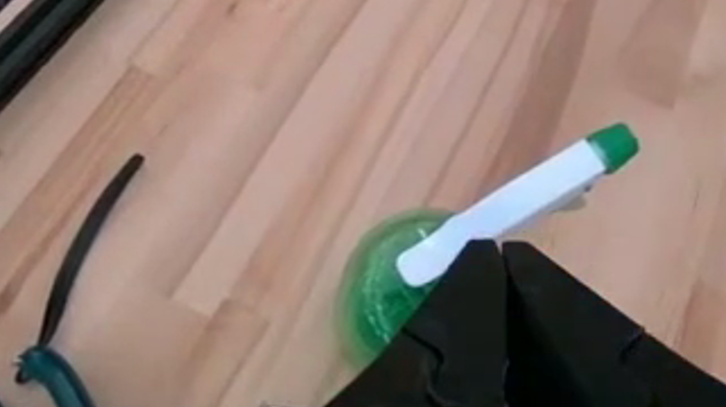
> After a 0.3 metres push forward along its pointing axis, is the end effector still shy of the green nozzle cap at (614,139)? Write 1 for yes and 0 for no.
0
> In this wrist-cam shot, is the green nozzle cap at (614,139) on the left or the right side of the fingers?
right
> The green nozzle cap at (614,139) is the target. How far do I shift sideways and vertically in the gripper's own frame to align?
0.052 metres to the right, 0.028 metres down
